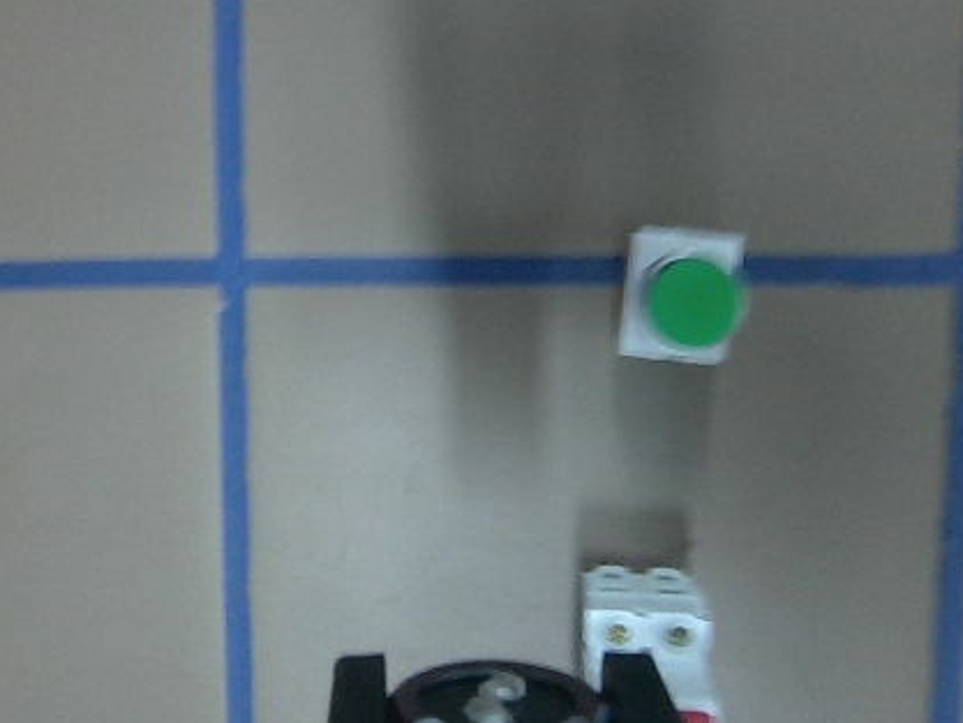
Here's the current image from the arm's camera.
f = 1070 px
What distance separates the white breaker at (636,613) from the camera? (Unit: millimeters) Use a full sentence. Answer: The white breaker at (636,613) is at a depth of 317 millimeters.
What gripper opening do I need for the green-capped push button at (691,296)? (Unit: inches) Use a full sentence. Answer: Width-wise, the green-capped push button at (691,296) comes in at 1.1 inches.
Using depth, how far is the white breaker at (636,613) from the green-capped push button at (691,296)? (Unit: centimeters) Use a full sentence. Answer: The 3D distance between the white breaker at (636,613) and the green-capped push button at (691,296) comes to 9.5 centimeters.
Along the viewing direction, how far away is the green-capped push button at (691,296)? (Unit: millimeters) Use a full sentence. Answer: The distance between the lens and the green-capped push button at (691,296) is 305 millimeters.
